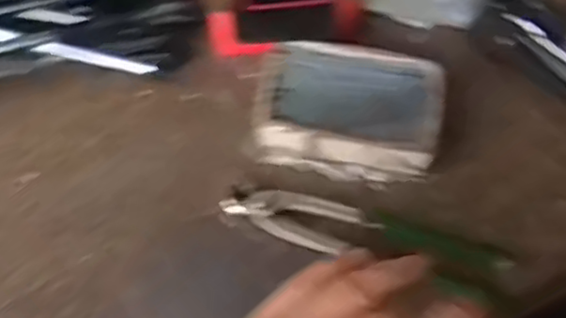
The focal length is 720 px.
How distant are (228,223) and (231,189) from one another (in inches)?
0.97

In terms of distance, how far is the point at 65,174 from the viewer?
0.523m

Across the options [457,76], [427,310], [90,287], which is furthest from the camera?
[457,76]

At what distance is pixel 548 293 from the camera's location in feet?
1.654

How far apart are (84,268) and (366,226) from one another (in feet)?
0.650

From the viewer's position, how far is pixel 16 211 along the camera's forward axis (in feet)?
1.666

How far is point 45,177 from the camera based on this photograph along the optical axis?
1.714 feet

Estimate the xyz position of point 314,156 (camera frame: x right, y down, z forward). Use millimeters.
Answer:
(24, -2, 534)

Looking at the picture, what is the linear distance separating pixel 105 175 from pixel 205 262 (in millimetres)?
99

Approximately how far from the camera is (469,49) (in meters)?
0.608

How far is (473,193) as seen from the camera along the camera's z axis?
1.727ft

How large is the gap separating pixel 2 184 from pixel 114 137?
8.8cm

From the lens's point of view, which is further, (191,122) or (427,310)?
(191,122)

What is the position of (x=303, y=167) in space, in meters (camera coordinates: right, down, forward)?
(0.015, 0.006, 0.536)

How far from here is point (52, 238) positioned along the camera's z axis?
501 millimetres

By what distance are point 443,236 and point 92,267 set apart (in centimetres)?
24.7

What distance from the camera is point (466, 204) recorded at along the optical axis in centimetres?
52.3

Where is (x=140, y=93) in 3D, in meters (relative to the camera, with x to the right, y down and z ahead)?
(-0.114, -0.053, 0.574)

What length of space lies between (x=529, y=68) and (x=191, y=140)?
0.918 ft

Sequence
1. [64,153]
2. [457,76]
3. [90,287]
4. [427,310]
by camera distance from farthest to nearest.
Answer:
1. [457,76]
2. [64,153]
3. [90,287]
4. [427,310]

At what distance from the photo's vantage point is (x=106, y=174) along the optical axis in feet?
1.715

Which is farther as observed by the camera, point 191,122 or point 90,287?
point 191,122

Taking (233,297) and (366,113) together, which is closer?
(233,297)
